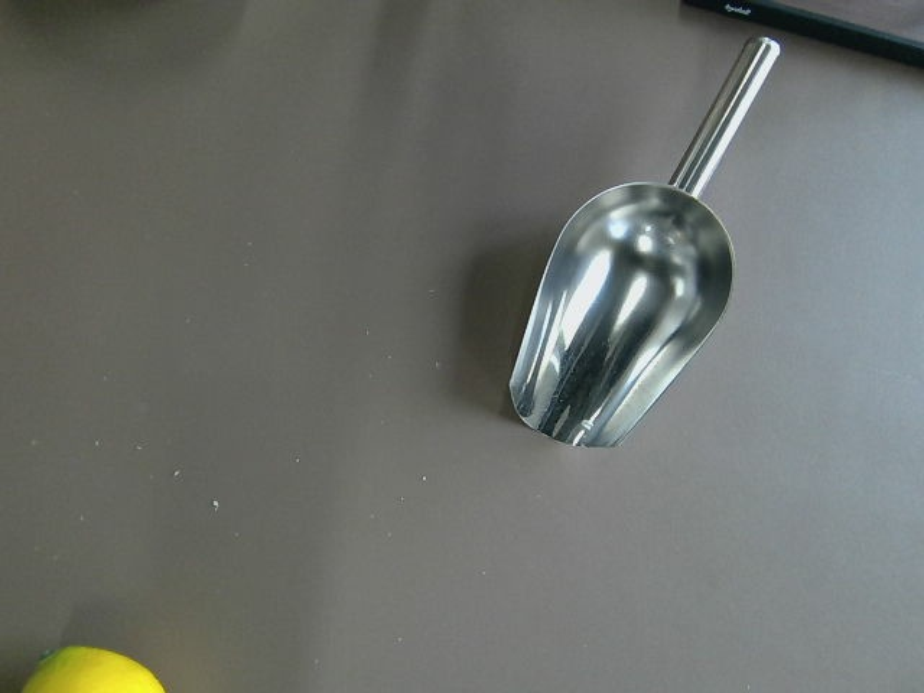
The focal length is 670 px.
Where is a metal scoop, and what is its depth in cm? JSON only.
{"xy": [637, 280], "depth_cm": 37.2}
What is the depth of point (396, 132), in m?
0.390
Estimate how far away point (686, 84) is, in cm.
40.8
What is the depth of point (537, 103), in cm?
39.9
